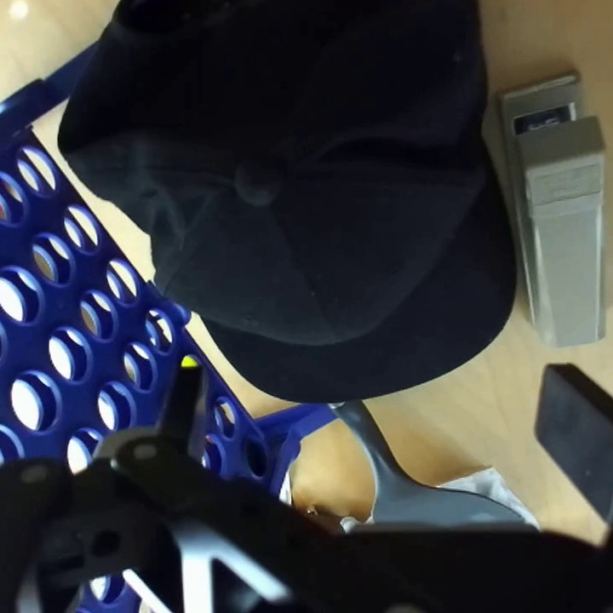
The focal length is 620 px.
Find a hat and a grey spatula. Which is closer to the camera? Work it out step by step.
Hat: at (321, 214), depth: about 22.8 cm
Grey spatula: at (423, 494), depth: about 41.8 cm
Depths: 22.8 < 41.8
Closer to the camera: hat
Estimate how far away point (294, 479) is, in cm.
48.1
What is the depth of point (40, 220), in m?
0.29
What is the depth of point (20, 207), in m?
0.29
